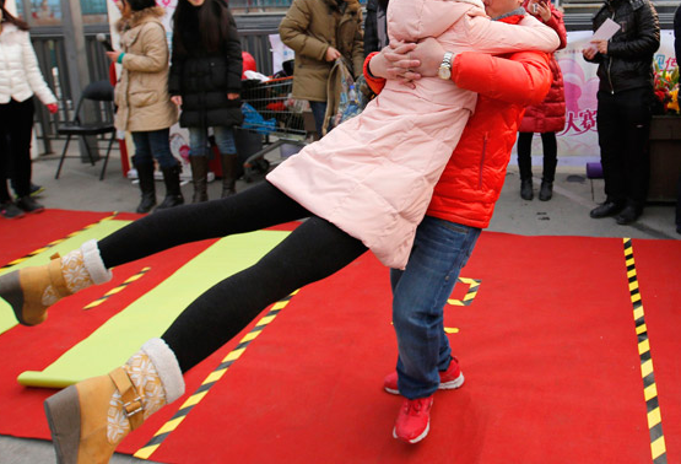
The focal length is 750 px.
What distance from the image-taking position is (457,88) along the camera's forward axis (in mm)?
2361

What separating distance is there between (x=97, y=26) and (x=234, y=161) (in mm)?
13634

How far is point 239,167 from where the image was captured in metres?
7.13

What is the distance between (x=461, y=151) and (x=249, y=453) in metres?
1.36

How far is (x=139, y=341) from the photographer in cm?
373

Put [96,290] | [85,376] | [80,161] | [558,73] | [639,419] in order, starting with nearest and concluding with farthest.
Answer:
1. [639,419]
2. [85,376]
3. [96,290]
4. [558,73]
5. [80,161]

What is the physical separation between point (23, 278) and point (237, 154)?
4.50m

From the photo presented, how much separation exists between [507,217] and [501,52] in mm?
3446

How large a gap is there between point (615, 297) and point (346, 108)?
2261 millimetres

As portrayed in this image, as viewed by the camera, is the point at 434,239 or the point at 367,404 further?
the point at 367,404

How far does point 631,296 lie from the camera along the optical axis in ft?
13.3

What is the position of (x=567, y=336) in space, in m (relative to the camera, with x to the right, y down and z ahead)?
(1.10, 0.51, 3.60)

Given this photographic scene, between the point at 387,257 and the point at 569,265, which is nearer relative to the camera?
the point at 387,257

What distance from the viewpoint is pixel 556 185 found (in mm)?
6536

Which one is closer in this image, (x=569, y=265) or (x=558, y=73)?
(x=569, y=265)

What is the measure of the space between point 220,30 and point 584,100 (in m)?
3.41

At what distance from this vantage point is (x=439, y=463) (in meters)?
2.69

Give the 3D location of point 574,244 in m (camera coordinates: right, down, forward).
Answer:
(1.58, 0.09, 4.96)

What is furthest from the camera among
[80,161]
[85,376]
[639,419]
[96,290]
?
[80,161]

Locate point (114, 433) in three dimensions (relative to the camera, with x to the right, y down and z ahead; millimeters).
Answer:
(-591, 528, 2029)

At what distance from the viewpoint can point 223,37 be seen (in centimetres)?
583

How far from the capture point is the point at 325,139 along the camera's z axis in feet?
8.08

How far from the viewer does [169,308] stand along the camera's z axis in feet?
13.6
